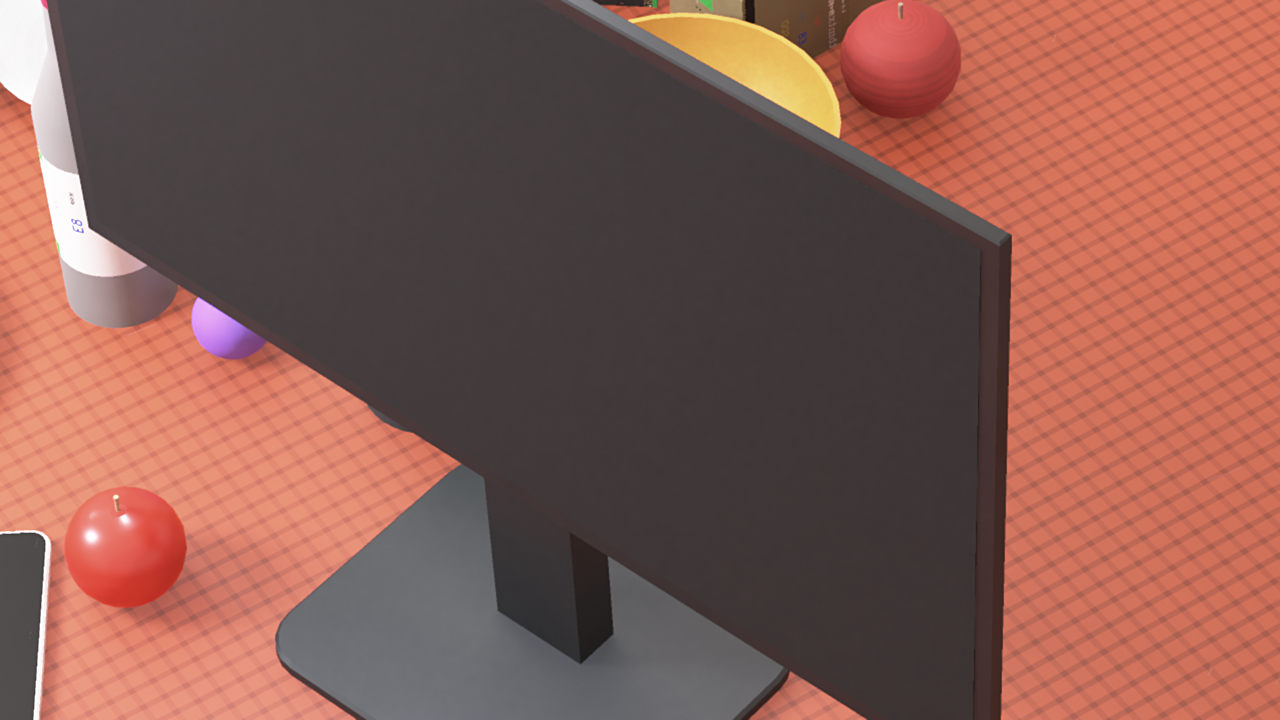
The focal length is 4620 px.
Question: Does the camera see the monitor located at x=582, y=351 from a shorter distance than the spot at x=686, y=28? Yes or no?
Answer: Yes

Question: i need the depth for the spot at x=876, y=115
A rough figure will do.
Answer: Roughly 2.5m

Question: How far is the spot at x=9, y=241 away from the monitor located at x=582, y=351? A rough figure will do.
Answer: Roughly 0.5m

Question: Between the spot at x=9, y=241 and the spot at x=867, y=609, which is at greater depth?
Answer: The spot at x=9, y=241

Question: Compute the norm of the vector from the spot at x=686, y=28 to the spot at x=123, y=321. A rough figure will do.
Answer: Roughly 0.3m

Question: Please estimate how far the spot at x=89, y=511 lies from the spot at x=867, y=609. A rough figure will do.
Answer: Roughly 0.5m

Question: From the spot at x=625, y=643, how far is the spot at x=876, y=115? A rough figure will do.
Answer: Roughly 0.4m

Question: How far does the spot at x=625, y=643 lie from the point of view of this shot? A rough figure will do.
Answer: Roughly 2.3m

